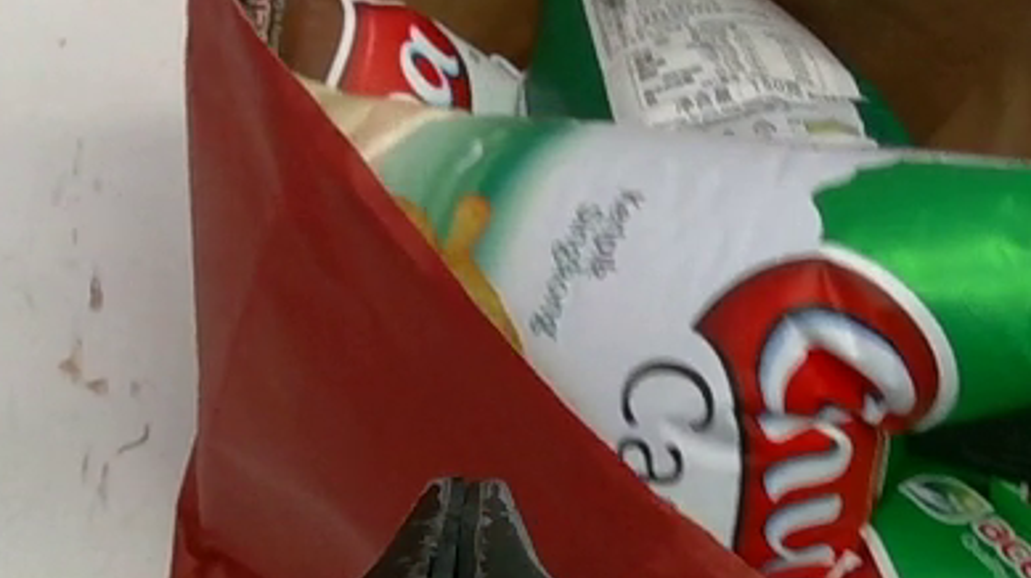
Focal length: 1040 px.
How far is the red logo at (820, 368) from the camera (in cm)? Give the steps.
Real size ≈ 5.1 cm
Edge pixels: (737, 501), (879, 274)
Size in the image = sqrt((879 - 737)^2 + (501 - 274)^2) = 268 px
Distance = focal length * real size / size in the image = 1040 * 5.1 / 268 = 19.8 cm
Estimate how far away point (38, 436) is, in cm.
40.4
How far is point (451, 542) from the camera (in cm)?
11.6
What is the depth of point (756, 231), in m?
0.195
